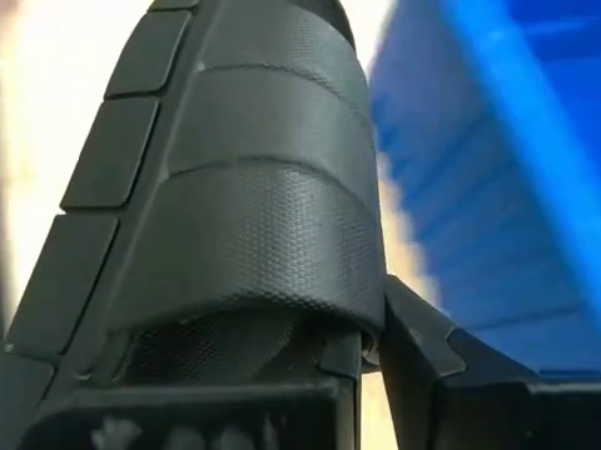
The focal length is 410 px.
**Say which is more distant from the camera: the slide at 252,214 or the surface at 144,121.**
The surface at 144,121.

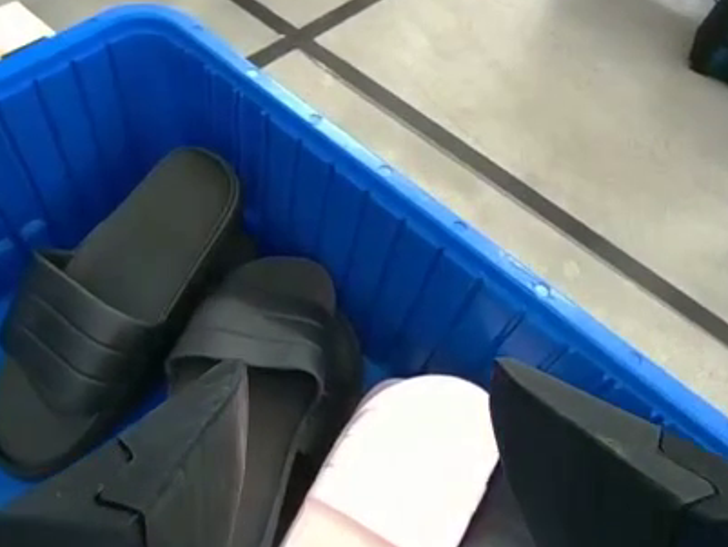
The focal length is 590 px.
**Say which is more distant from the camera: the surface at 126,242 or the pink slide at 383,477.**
The surface at 126,242.

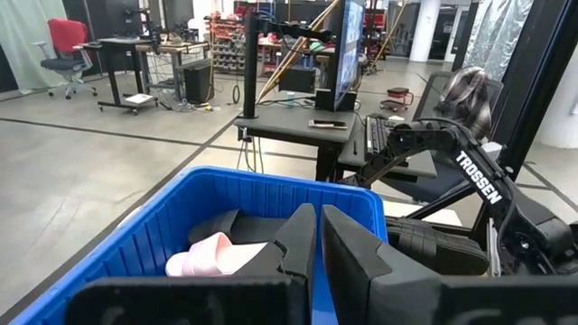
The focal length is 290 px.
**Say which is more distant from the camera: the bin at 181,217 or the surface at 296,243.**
The bin at 181,217.

